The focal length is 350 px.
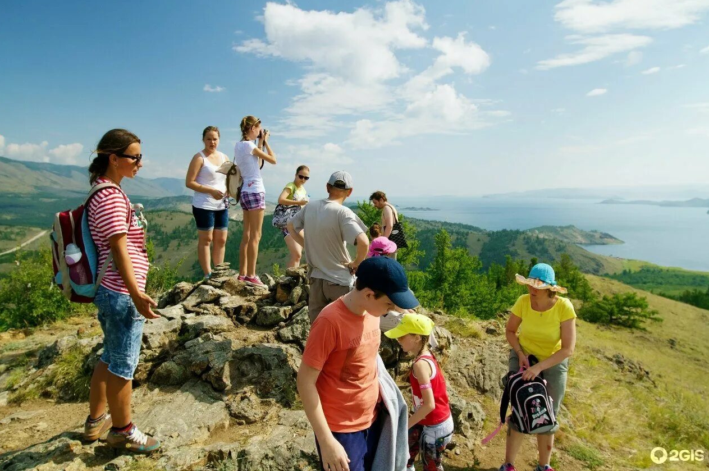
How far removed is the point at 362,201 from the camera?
24.7 m

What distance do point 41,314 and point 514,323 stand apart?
672 inches

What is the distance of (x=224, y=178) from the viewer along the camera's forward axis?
668 centimetres

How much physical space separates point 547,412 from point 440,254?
94.3ft

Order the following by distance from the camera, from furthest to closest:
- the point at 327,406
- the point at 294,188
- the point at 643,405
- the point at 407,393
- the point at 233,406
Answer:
the point at 643,405 > the point at 294,188 > the point at 407,393 > the point at 233,406 > the point at 327,406

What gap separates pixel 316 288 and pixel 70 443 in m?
2.95

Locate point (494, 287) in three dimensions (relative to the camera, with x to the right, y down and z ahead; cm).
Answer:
(1830, 675, 4582)

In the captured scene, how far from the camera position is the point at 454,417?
17.1ft

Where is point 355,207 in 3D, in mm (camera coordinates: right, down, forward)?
(89, -2288, 28790)

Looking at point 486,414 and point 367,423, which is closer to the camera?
point 367,423

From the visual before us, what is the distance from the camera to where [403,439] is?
2.86m

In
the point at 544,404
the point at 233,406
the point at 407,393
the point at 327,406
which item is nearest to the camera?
the point at 327,406

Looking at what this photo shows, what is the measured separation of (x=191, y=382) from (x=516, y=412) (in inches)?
174

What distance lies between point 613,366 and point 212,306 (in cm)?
1353

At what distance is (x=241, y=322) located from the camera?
6.80 metres

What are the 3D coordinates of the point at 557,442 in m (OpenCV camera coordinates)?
(3.26, 3.32, 5.64)

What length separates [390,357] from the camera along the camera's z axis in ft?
20.6

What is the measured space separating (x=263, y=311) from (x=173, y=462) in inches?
129

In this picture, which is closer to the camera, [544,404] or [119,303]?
[119,303]

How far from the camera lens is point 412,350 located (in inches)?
135

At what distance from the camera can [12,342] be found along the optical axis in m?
7.41

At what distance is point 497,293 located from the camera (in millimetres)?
40762

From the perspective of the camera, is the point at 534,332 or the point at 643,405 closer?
the point at 534,332
